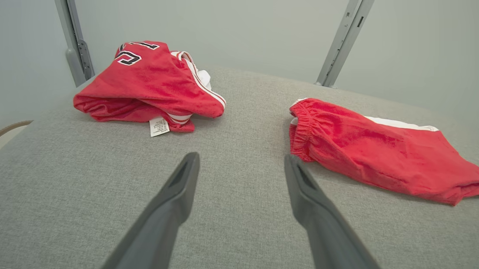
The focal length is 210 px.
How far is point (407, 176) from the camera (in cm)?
26.5
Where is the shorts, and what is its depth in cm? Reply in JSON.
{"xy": [374, 147], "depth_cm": 27.4}
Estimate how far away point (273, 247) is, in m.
0.215
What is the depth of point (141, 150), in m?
0.265
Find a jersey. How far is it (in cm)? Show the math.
Pixel: (149, 84)
Endpoints: (96, 77), (216, 93)
Apparent span = √((216 - 96)² + (93 - 77)²) = 121 px
Real span ≈ 16.3 cm
Distance = focal length · real span / apparent span = 210 · 16.3 / 121 = 28.3 cm
